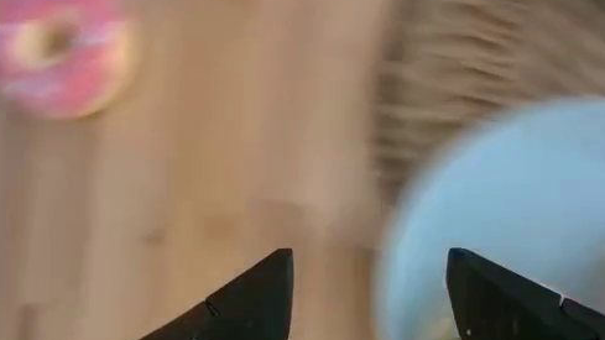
gripper-frame in-plane end effector move to the pink donut:
Left by 7.3 in, up by 2.1 in
the pink donut distance along gripper axis:
6.5 in
